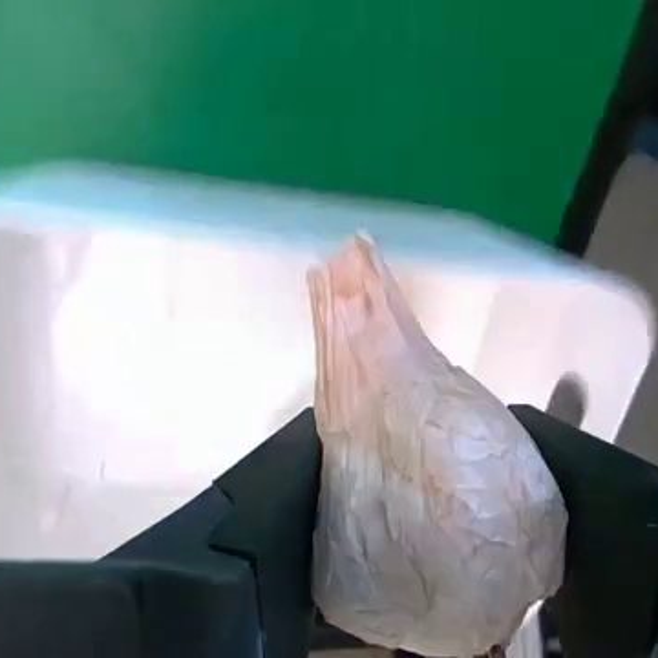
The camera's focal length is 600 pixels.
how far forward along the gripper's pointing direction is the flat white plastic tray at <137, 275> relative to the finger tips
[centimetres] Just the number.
10.9
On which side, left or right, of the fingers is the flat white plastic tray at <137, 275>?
left
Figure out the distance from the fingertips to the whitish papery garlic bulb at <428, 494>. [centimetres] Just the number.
3.2
